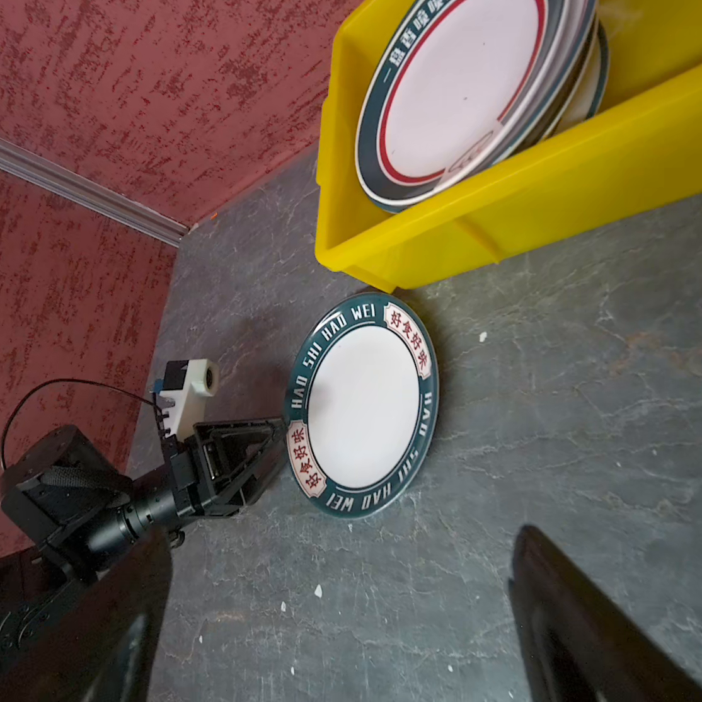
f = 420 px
Prompt: Check: the loose plate located at (363, 408) lies to the left of the end effector? Write 1 for yes and 0 for no.
Response: 0

Prompt: Check: the top plate located at (462, 77) lies to the left of the end effector? Write 1 for yes and 0 for no.
Response: 0

Prompt: What's the along-axis gap between the gripper tips and the loose plate located at (363, 408)? In centimetres, please.
Response: 23.4 centimetres

